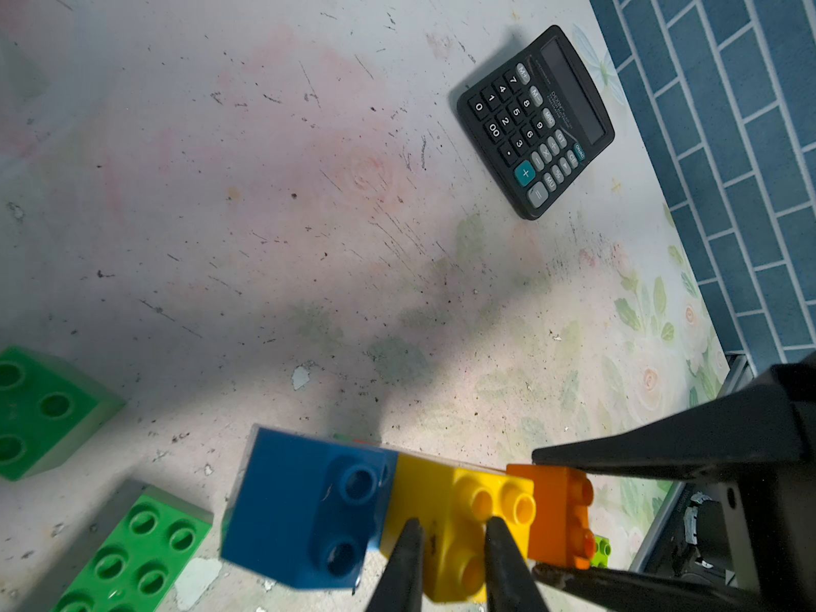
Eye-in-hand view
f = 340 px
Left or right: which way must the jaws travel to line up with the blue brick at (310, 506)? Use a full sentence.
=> In this image, the blue brick at (310, 506) sits on the gripper's left.
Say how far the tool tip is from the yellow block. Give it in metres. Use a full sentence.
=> From the fingertips, the distance to the yellow block comes to 0.012 metres.
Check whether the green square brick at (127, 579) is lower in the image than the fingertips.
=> Yes.
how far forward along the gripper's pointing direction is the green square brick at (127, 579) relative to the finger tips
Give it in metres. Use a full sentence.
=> The axial distance from the jaws to the green square brick at (127, 579) is 0.017 metres.
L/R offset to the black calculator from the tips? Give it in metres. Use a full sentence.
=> To line the gripper up with the black calculator, it needs to move 0.073 metres right.
